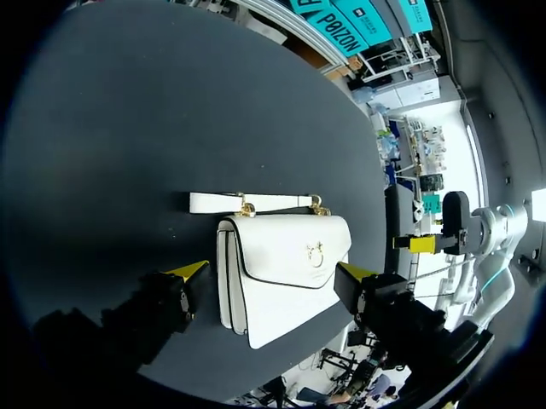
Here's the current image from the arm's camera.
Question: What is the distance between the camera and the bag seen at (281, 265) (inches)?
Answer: I'd say 7.1 inches.

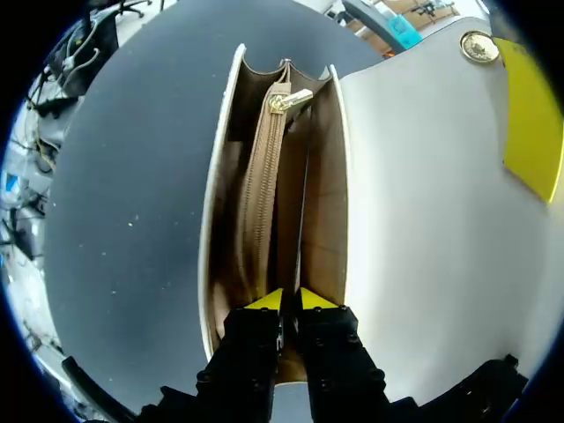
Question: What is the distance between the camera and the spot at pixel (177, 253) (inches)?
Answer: I'd say 5.9 inches.

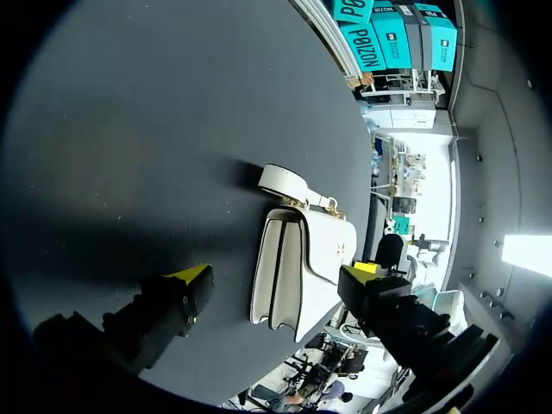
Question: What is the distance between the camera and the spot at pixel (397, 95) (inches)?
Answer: I'd say 106.5 inches.

